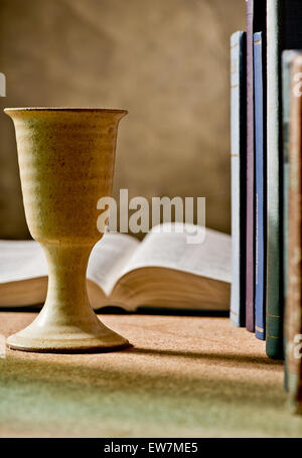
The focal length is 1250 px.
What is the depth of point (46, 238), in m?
0.86
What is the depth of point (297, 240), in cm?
71.2
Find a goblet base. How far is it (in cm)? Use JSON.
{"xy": [66, 339], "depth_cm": 85.8}
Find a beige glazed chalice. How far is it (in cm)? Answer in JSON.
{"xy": [65, 218], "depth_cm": 85.1}
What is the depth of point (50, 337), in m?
0.86
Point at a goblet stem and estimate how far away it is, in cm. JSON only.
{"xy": [66, 309], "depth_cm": 86.7}
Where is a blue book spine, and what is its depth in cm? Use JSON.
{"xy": [260, 177], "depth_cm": 90.3}
